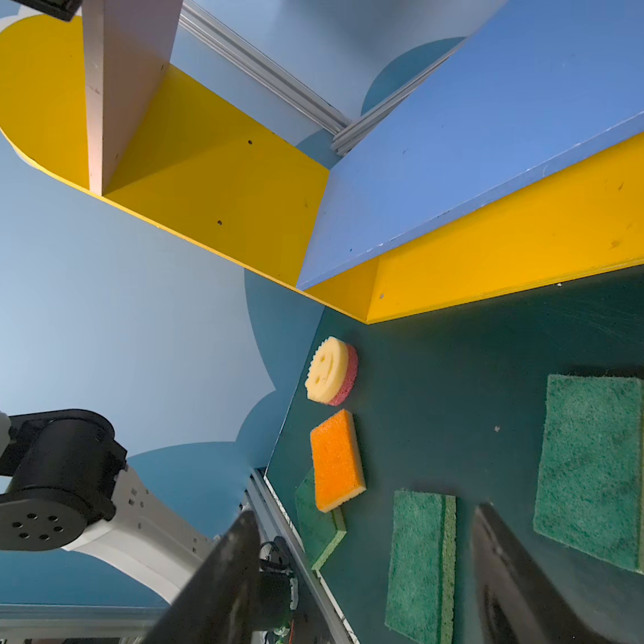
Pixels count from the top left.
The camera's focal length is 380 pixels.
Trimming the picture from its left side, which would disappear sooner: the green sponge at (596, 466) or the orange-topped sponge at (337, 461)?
The orange-topped sponge.

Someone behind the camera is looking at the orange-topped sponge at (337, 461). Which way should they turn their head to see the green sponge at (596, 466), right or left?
Right.

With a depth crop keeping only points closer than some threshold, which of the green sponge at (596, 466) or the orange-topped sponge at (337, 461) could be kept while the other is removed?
The green sponge.

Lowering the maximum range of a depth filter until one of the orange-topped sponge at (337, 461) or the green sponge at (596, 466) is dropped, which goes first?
The orange-topped sponge.

